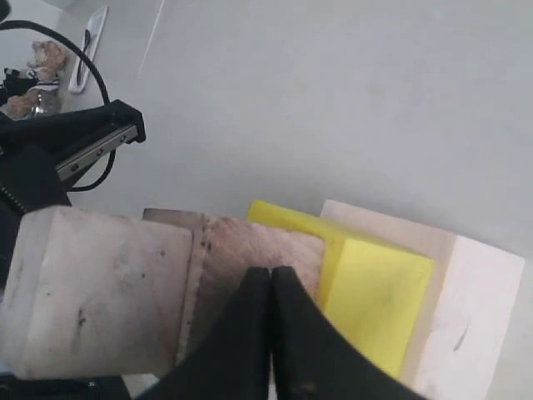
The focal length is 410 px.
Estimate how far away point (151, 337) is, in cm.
11.4
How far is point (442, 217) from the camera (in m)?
0.263
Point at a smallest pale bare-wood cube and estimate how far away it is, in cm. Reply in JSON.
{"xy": [93, 303], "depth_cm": 10.5}
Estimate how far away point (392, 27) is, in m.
0.330
